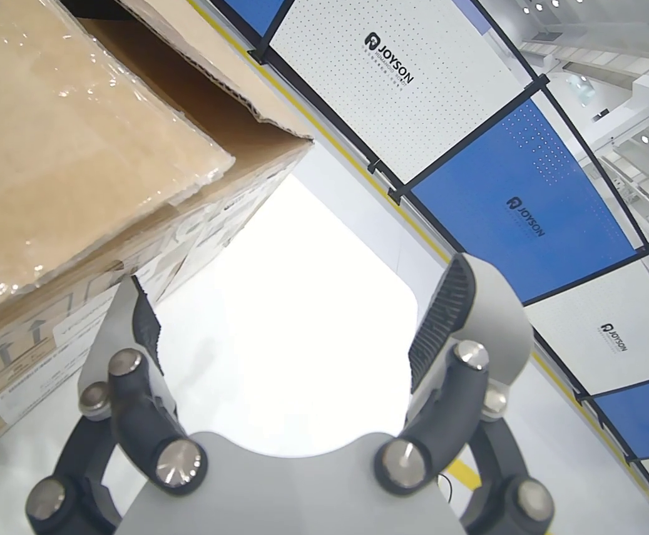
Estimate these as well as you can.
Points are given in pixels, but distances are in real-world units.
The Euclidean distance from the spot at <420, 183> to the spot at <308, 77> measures 116 cm.
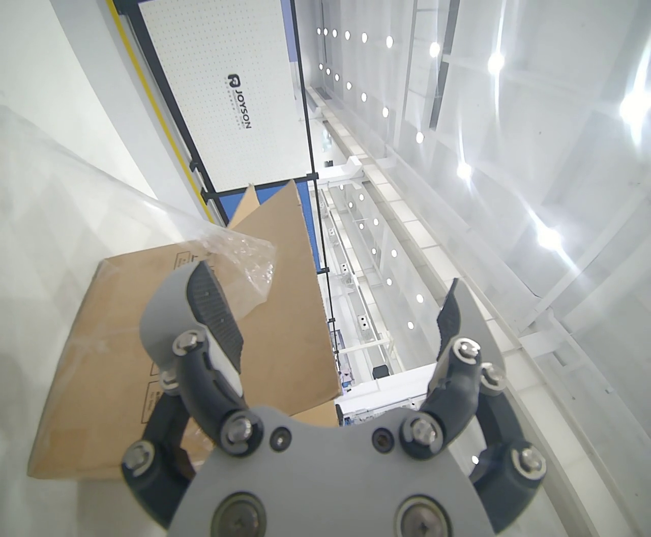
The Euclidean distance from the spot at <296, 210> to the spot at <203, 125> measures 228 cm.
